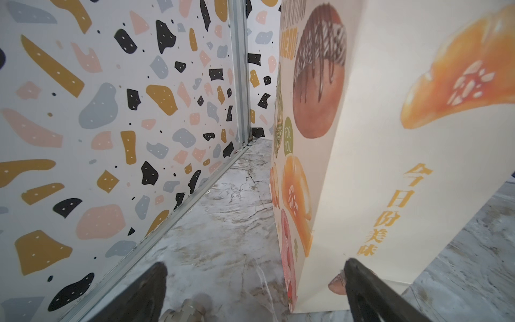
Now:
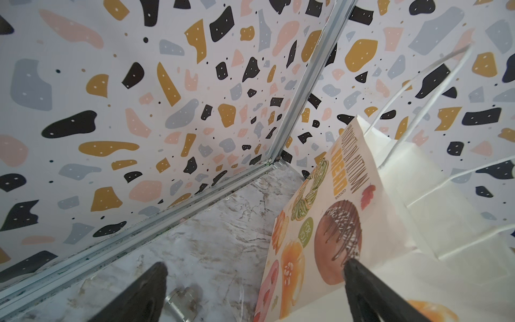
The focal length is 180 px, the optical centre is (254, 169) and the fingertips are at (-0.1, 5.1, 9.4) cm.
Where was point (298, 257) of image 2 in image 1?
[293, 167]
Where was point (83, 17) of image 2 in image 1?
out of view
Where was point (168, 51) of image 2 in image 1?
[27, 18]
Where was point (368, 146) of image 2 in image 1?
out of view
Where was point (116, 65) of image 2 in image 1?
out of view
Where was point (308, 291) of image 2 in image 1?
[314, 175]
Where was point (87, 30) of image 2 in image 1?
out of view
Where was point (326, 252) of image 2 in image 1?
[310, 108]
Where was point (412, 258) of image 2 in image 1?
out of view
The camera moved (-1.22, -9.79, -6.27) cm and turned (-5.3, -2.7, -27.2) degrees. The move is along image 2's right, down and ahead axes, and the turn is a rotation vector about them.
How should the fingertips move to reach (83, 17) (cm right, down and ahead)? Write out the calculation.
Same point in image 1: out of view, so can't triangulate
Estimated depth ≈ 16.5 cm
Right of the camera ≈ -15.7 cm
Down from the camera ≈ -13.1 cm
Offset = (right, down, depth) − fingertips = (-15.7, -13.1, 16.5) − (-0.1, 5.1, 9.4) = (-15.6, -18.2, 7.1) cm
Between the fingers? no
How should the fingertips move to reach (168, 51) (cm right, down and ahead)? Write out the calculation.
Same point in image 1: (27, 18)
Lens distortion: small
With the camera's turn undone = (27, 18) rotated by (5.3, 2.7, 27.2) degrees = (125, -99)
Parallax in y = -99 − 51 = -150 px
Pixels from centre = -99 − 169 = -268 px
Depth = (focal length × move down − pixels from centre × move ahead) ÷ parallax = (180 × (-9.79) − (-268) × (-6.27)) ÷ (-150) = (-1762.2 − 1680.36) ÷ (-150) = -3442.56 ÷ (-150) = 23.0 cm
Right of the camera ≈ -11.0 cm
Down from the camera ≈ -14.2 cm
Offset = (right, down, depth) − fingertips = (-11.0, -14.2, 23.0) − (-0.1, 5.1, 9.4) = (-10.9, -19.3, 13.6) cm
Between the fingers? no
